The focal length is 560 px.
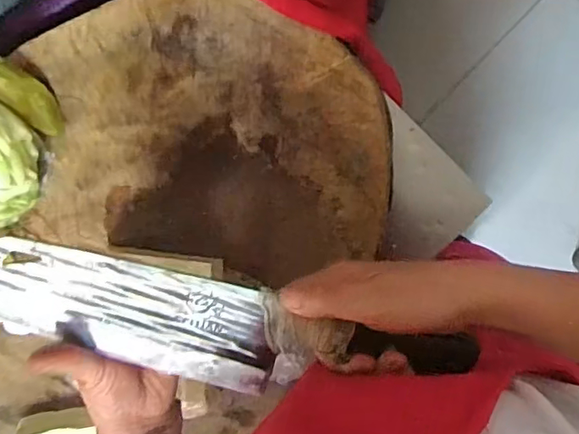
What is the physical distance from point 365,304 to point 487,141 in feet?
3.675

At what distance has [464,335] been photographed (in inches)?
14.10

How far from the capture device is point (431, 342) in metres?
0.358

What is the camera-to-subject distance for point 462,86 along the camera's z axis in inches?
52.29

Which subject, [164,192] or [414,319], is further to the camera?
[164,192]

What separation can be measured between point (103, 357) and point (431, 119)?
1.135m

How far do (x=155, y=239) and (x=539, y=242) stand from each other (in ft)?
3.452

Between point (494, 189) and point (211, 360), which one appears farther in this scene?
point (494, 189)

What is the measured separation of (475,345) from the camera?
0.355 m

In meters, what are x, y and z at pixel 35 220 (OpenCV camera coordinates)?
(-0.251, 0.004, 0.577)

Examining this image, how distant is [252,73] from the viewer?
0.537 meters

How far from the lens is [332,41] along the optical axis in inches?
20.72

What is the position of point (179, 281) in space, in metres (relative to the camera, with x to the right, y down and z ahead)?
(-0.064, 0.038, 0.335)

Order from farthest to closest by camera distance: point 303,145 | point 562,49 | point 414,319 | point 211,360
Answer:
1. point 562,49
2. point 303,145
3. point 211,360
4. point 414,319

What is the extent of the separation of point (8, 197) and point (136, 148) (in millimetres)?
121

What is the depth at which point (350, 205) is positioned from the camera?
53.8cm

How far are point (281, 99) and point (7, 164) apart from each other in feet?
0.834

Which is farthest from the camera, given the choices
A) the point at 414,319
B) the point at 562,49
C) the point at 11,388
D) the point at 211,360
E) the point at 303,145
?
the point at 562,49

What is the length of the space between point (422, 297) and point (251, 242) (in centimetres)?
24.6

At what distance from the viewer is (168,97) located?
1.794 feet

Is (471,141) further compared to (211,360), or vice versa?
(471,141)

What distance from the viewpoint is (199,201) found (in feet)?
1.810

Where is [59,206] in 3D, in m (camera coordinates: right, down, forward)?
(-0.225, -0.011, 0.571)
